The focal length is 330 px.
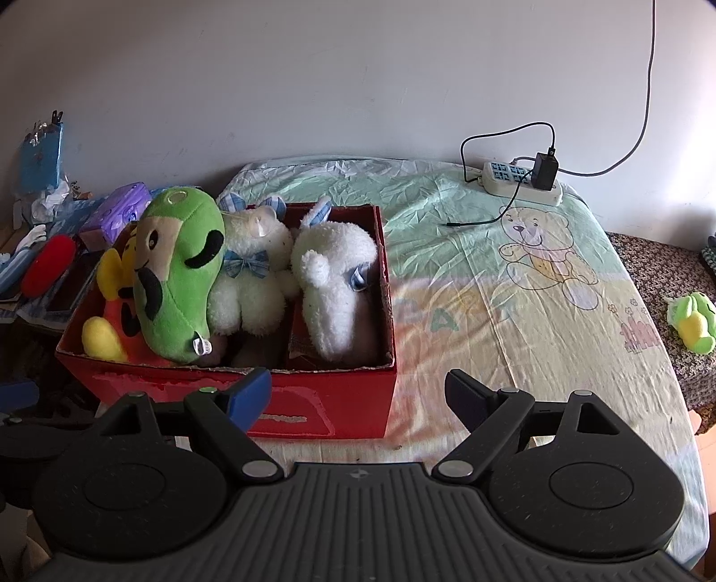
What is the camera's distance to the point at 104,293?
9.06 inches

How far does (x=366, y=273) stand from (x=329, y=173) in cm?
43.8

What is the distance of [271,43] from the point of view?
0.503m

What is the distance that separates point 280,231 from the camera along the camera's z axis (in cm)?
28.5

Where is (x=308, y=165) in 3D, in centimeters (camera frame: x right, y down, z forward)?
(-10.9, -25.9, 65.8)

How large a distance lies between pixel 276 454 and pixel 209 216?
0.215m

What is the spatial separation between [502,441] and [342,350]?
6.39 inches

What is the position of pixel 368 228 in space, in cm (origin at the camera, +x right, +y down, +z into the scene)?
(0.8, -6.2, 33.2)

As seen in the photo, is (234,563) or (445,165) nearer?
(234,563)

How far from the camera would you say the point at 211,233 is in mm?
188

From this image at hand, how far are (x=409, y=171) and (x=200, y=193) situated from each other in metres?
0.498

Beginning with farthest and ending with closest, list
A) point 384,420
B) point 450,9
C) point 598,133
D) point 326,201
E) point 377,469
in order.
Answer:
1. point 598,133
2. point 450,9
3. point 326,201
4. point 384,420
5. point 377,469

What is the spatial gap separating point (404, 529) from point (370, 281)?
23.3 centimetres

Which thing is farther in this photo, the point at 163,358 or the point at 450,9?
the point at 450,9

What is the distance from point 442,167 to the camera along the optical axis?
2.121 ft

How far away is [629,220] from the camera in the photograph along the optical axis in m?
0.711

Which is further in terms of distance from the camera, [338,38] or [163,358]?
[338,38]

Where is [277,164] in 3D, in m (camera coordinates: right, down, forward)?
(-0.178, -0.269, 0.667)

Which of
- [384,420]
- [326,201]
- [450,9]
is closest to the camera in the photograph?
[384,420]

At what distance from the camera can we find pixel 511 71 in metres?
0.510

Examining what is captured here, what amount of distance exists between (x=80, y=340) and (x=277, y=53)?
59.5 centimetres

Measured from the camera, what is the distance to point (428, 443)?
0.287 m

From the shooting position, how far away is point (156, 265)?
7.75 inches
